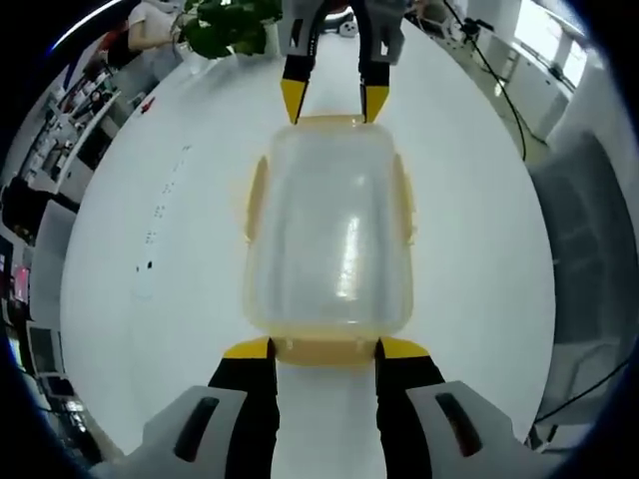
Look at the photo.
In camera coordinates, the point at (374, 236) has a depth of 20.4 centimeters.
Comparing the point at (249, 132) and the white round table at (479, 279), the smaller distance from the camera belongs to the white round table at (479, 279).
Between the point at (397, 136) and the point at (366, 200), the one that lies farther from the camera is the point at (397, 136).
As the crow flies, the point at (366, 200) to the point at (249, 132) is 21.5 centimeters.
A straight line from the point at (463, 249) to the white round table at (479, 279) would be 3.9 centimeters long.
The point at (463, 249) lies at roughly 19.7 centimeters from the camera.
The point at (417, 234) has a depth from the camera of 20.7 centimeters.
